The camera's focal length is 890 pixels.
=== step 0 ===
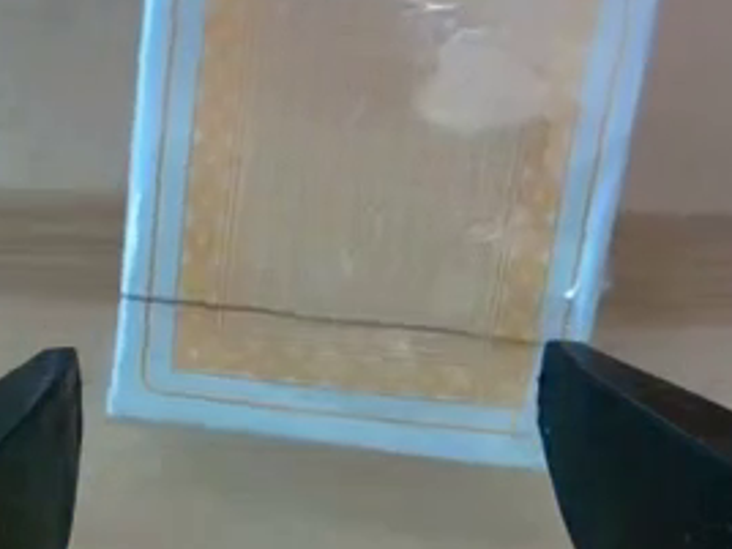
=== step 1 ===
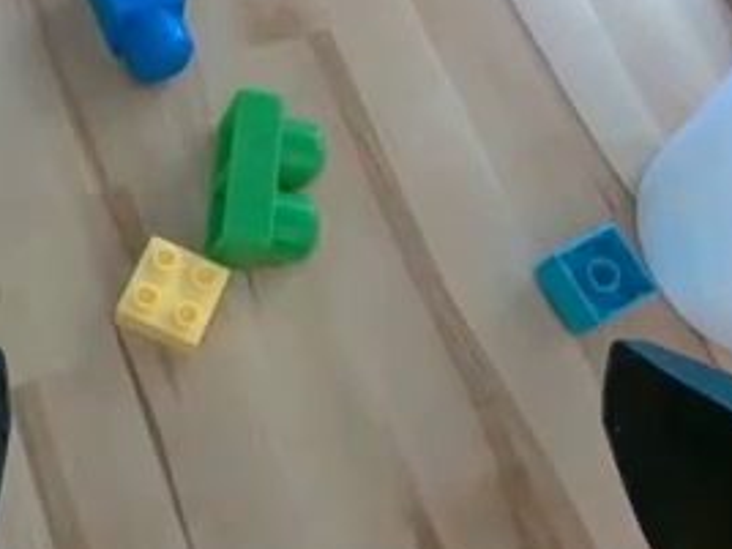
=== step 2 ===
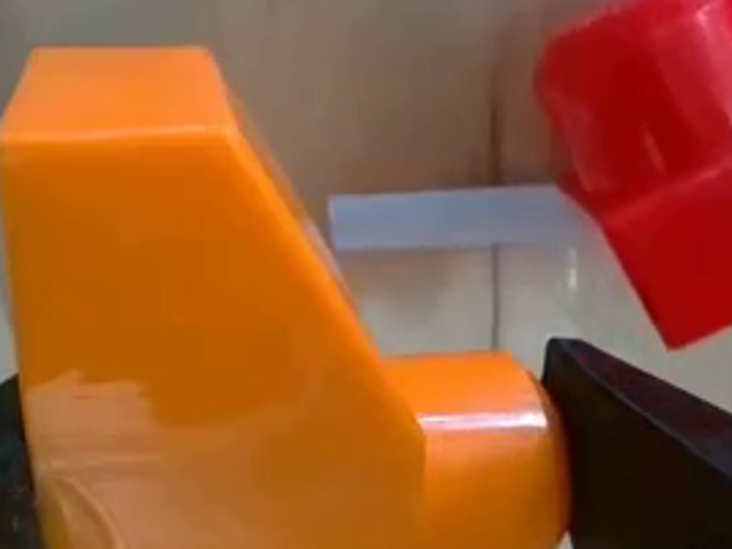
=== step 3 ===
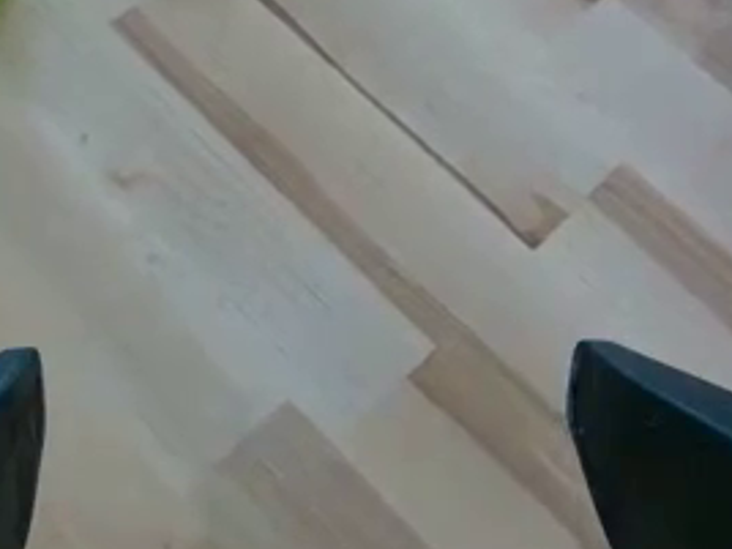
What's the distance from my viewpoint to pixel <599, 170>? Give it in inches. approximately 11.8 inches
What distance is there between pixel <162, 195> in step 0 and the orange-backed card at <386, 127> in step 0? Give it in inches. approximately 1.3 inches
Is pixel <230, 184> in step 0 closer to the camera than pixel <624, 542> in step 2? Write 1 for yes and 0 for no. 0
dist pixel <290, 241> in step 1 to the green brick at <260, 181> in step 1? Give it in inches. approximately 1.0 inches
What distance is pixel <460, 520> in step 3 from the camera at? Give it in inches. approximately 10.5 inches
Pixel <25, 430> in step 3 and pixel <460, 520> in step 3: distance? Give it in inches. approximately 7.6 inches
